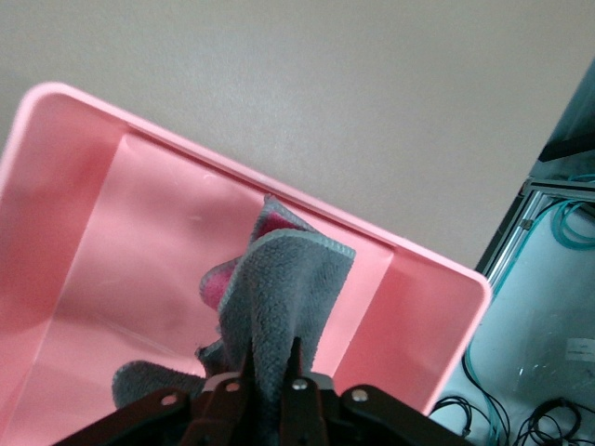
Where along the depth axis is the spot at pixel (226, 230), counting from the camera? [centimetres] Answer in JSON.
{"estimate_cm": 27.0}
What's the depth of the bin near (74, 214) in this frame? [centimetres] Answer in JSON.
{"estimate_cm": 22.4}
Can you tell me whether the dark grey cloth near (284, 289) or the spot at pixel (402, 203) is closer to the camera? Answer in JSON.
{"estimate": "dark grey cloth near (284, 289)"}
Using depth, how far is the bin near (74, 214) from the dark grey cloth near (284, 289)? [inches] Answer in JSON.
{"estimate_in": 6.5}
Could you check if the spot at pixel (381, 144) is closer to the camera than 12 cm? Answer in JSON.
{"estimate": false}
